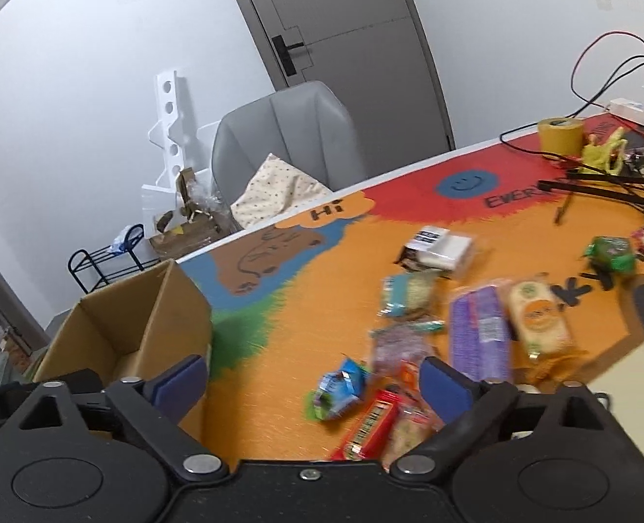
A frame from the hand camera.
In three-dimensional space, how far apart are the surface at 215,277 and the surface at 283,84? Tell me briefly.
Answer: approx 158 cm
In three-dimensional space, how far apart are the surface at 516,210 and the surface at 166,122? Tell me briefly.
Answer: approx 183 cm
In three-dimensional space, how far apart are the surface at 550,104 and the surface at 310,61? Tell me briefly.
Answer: approx 125 cm
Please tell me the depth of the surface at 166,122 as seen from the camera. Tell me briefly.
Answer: Close to 172 cm.
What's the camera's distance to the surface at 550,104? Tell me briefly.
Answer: About 94 cm from the camera.
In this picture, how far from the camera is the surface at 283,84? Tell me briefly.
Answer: Roughly 178 cm from the viewpoint.
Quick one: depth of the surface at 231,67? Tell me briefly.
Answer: That's 170 cm.
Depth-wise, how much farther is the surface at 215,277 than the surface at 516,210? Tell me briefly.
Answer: By about 13 cm.
